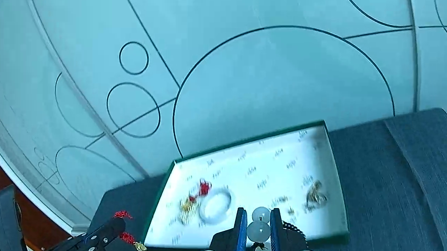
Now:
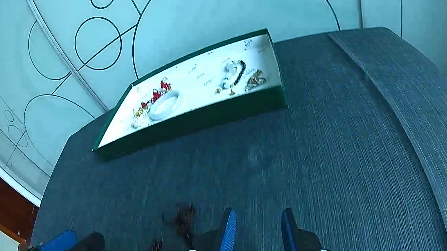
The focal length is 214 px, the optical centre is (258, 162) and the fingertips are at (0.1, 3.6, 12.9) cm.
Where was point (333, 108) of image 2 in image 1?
[389, 236]
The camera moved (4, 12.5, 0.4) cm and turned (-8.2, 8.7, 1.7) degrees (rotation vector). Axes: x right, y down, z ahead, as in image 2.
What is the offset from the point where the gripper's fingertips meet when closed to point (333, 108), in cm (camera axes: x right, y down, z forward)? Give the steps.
Match in image 1: (389, 236)
Lens distortion: too large to triangulate
Depth ≈ 23.4 cm
Right of the camera ≈ 8.8 cm
Down from the camera ≈ -6.4 cm
Offset = (right, down, depth) − fingertips = (8.8, -6.4, 23.4) − (0.1, 3.6, 12.9) = (8.7, -10.0, 10.5) cm
Between the fingers? no
